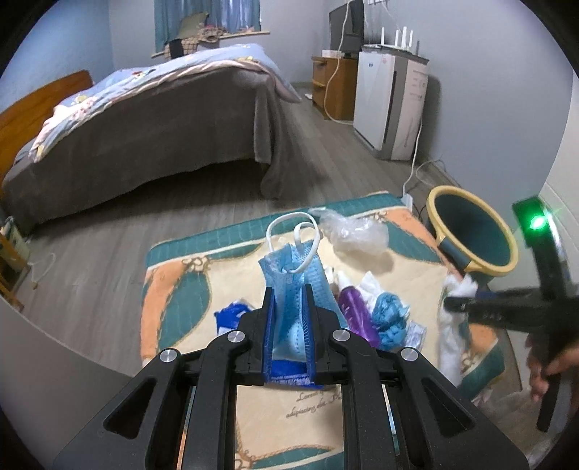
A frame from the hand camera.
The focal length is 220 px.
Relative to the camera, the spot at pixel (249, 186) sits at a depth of 88.0 cm.
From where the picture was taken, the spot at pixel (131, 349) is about 42.9 cm away.
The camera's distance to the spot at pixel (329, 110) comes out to 144.2 cm.
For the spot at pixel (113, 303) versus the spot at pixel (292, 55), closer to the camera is the spot at pixel (113, 303).
